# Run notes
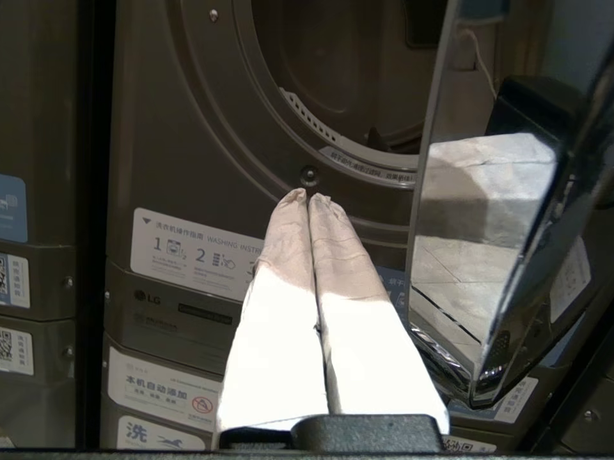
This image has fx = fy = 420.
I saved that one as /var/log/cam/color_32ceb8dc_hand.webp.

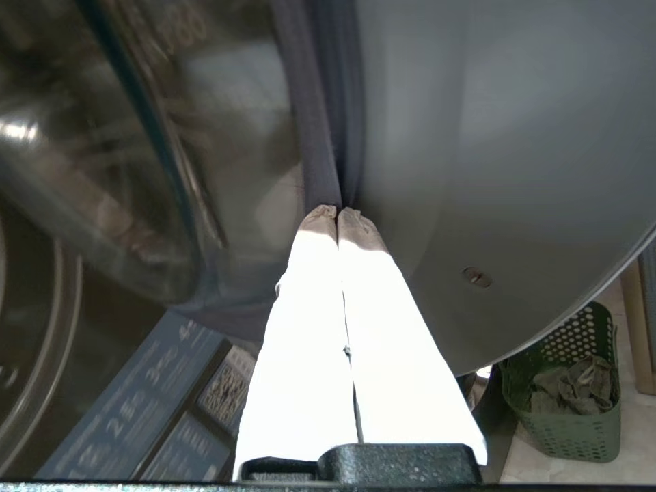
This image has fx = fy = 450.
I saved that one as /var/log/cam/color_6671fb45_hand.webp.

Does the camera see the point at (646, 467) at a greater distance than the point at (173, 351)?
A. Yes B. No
A
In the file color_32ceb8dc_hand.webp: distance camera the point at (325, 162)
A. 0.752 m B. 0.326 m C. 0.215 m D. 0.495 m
D
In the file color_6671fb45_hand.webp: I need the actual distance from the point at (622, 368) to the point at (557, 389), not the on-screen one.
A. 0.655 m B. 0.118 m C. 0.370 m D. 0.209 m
D
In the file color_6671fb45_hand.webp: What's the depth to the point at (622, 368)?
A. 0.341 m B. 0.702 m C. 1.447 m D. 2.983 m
C
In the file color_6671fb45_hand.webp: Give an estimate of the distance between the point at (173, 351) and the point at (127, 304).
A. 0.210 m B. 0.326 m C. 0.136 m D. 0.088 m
D
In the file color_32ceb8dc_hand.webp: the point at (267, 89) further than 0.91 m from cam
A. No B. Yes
A
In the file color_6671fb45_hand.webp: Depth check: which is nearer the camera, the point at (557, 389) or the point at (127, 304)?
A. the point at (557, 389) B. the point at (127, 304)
B
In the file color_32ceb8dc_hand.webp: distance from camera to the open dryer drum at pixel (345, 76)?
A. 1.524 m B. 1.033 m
B
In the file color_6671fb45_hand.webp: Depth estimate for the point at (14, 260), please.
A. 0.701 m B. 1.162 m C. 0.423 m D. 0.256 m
C
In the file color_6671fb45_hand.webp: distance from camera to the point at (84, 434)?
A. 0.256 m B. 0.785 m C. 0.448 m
C
